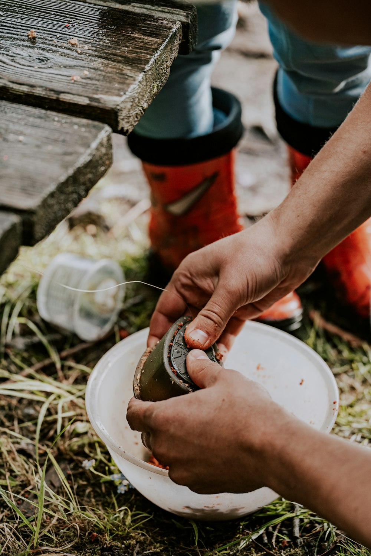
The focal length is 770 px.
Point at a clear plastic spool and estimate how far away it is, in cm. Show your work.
Position in the image: (78, 303)
Endpoints: (39, 283), (120, 306)
Span in the image = √((120 − 39)² + (306 − 283)²) = 84 px
Real span ≈ 10.3 cm
Distance = focal length × real span / span in the image = 770 × 10.3 / 84 = 94.4 cm
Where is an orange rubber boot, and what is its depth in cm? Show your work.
Position in the image: (191, 186)
Endpoints: (163, 281), (219, 89)
Span in the image = √((219 − 163)² + (281 − 89)²) = 200 px
Real span ≈ 24.1 cm
Distance = focal length × real span / span in the image = 770 × 24.1 / 200 = 92.8 cm
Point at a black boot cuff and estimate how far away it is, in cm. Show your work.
Position in the image: (194, 144)
Endpoints: (142, 159), (240, 119)
Span in the image = √((240 − 142)² + (159 − 119)²) = 106 px
Real span ≈ 12.1 cm
Distance = focal length × real span / span in the image = 770 × 12.1 / 106 = 87.9 cm
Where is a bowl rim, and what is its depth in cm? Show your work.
Position in the image: (116, 354)
Endpoints: (87, 404), (329, 369)
Span in the image = √((329 − 87)² + (404 − 369)²) = 245 px
Real span ≈ 23.8 cm
Distance = focal length × real span / span in the image = 770 × 23.8 / 245 = 74.8 cm
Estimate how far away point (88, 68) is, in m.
0.639
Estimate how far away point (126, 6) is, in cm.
71.9
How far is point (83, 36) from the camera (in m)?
0.673
